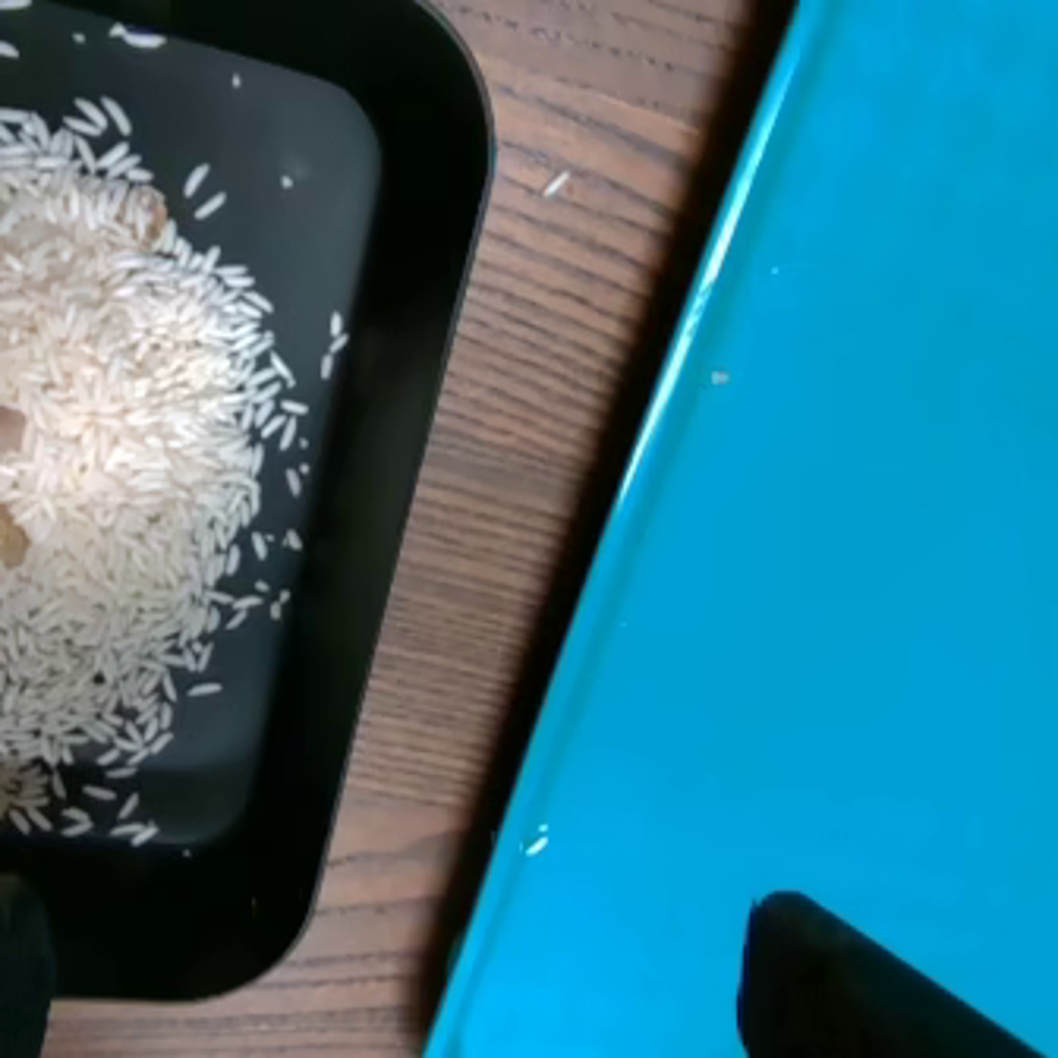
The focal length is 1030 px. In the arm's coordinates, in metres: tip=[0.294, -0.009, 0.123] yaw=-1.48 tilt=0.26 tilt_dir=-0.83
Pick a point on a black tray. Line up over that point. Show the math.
Black tray: at (354, 505)
Going straight down, the gripper lands at: (269, 550)
Error right in the image ≈ 0.016 m
Error up in the image ≈ 0.012 m
Image right, in the arm's axes = (cos(yaw), sin(yaw)) = (cos(-1.48), sin(-1.48)) = (0.091, -0.996)
Image up, in the arm's axes = (-sin(yaw), cos(yaw)) = (0.996, 0.091)
Move = error right · image right + error up · image up = 0.016 · (0.091, -0.996) + 0.012 · (0.996, 0.091) = (0.013, -0.015) m
Target = tip + move = (0.294, -0.009) + (0.013, -0.015) = (0.307, -0.024) m
Distance to move = √(0.013² + (-0.015)²) = 0.01985 m
Lined up before the move (within 0.02 m)? 0.01985 < 0.02, so yes
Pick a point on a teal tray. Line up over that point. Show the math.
Teal tray: at (965, 473)
Going straight down, the gripper lands at: (269, 550)
Error right in the image ≈ 0.170 m
Error up in the image ≈ 0.011 m
Image right, in the arm's axes = (cos(yaw), sin(yaw)) = (cos(-1.48), sin(-1.48)) = (0.091, -0.996)
Image up, in the arm's axes = (-sin(yaw), cos(yaw)) = (0.996, 0.091)
Move = error right · image right + error up · image up = 0.170 · (0.091, -0.996) + 0.011 · (0.996, 0.091) = (0.026, -0.168) m
Target = tip + move = (0.294, -0.009) + (0.026, -0.168) = (0.320, -0.177) m
Distance to move = √(0.026² + (-0.168)²) = 0.170 m
Lined up before the move (within 0.02 m)? 0.170 ≥ 0.02, so no
